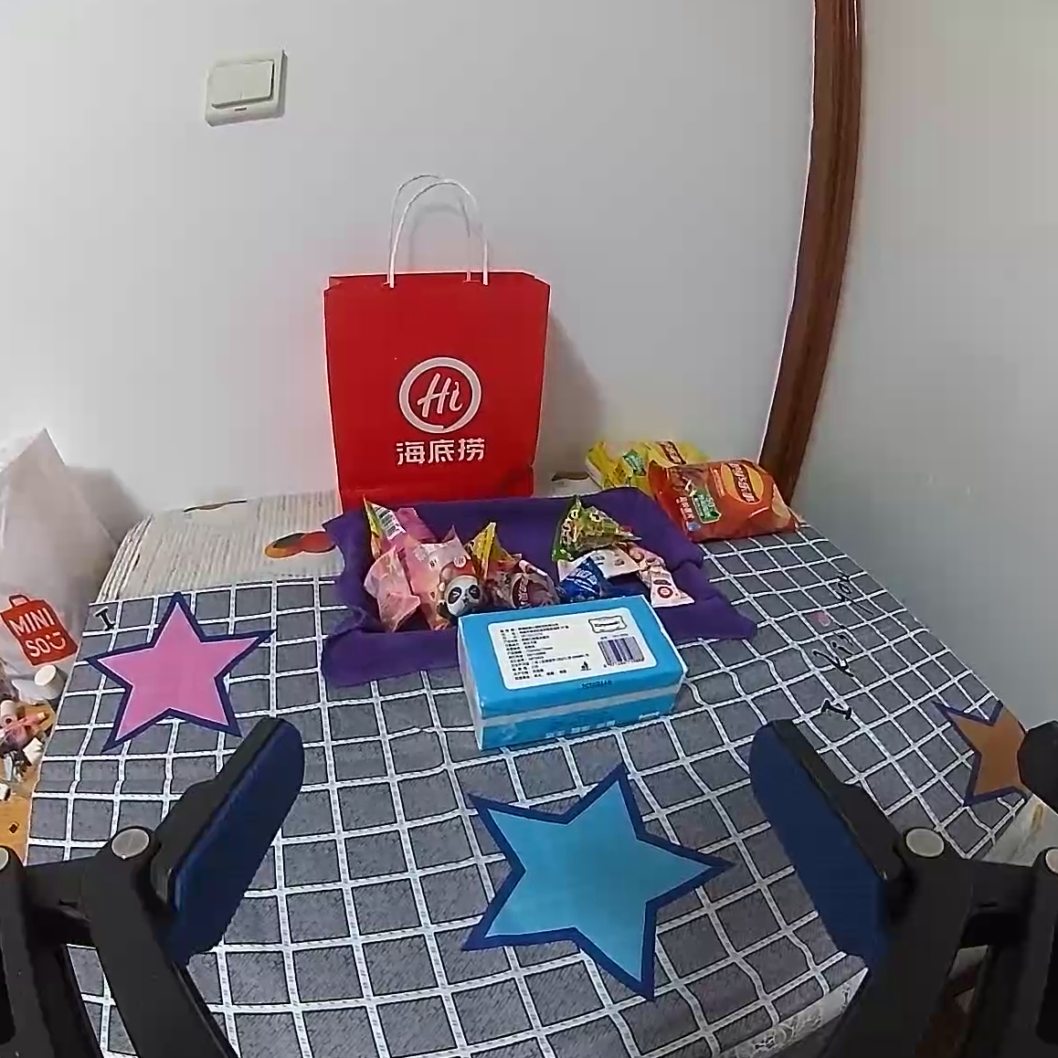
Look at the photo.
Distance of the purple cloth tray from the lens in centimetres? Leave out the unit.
43
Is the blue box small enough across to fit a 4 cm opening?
No.
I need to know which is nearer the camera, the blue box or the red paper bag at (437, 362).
blue box
